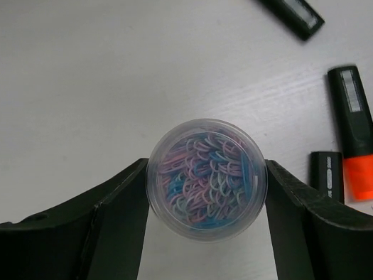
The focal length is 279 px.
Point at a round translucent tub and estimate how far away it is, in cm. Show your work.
Location: (206, 174)
Opposite edges: (206, 119), (206, 241)
Size in pixels = 241 - 119 = 122 px
True size ≈ 6.0 cm
Depth = focal length * true size / size in pixels = 279 * 6.0 / 122 = 13.7 cm
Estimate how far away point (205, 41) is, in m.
0.24
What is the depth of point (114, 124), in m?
0.23
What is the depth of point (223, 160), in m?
0.14
